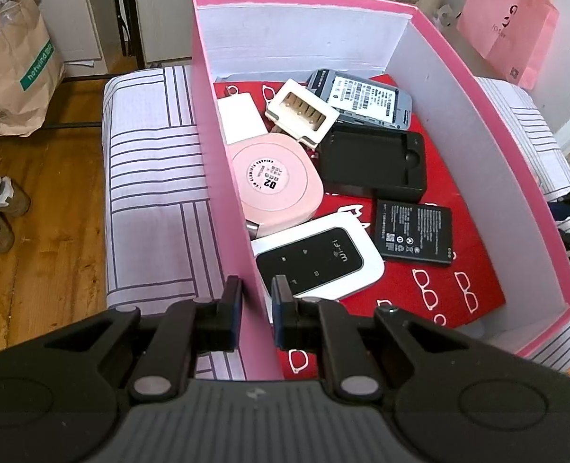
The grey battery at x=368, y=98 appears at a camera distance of 30.2 centimetres.
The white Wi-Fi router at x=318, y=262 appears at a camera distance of 23.7 centimetres.
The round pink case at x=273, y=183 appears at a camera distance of 24.3 centimetres.
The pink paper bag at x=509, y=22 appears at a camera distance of 70.0 centimetres.
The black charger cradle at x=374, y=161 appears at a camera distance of 27.6 centimetres.
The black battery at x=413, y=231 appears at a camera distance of 25.7 centimetres.
